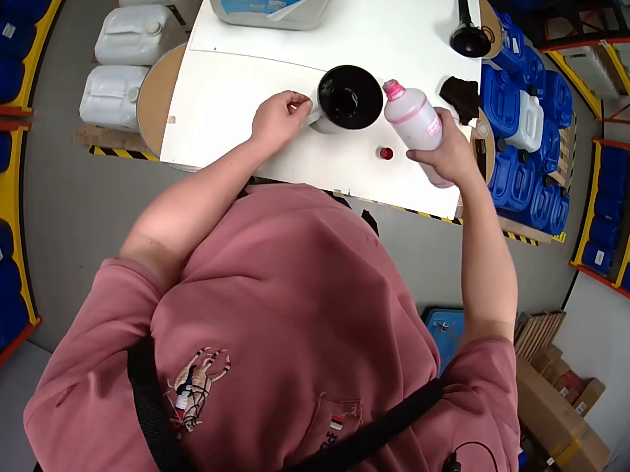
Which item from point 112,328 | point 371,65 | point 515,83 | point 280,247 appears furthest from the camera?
point 515,83

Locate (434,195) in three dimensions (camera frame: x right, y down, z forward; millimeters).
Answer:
(372, -121, 790)

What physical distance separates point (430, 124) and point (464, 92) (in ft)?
1.645

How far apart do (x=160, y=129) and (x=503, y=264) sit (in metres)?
0.773

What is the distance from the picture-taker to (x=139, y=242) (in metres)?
0.257

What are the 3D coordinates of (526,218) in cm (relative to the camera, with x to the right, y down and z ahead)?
(118.5, -8.1, 119.0)

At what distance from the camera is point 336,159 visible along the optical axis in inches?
27.46

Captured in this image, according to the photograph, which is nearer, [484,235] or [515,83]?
[484,235]

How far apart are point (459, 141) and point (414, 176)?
0.376 metres

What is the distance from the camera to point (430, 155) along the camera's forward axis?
1.351ft

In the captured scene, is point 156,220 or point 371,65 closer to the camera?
point 156,220

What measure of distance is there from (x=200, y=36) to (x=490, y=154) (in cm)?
99.6

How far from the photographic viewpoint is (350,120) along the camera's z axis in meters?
0.549

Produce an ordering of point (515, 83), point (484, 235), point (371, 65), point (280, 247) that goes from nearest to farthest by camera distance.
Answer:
point (280, 247) → point (484, 235) → point (371, 65) → point (515, 83)

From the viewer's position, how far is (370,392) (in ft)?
0.574

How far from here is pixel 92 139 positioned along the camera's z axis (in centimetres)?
100.9

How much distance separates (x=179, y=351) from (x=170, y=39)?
3.415 feet

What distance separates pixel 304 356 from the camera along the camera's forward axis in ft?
0.611

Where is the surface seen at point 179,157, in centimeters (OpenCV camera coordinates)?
(-60.0, -35.0, 108.4)

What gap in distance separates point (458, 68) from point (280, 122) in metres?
0.692

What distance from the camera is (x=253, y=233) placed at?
0.939 ft

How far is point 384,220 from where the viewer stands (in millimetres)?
1652
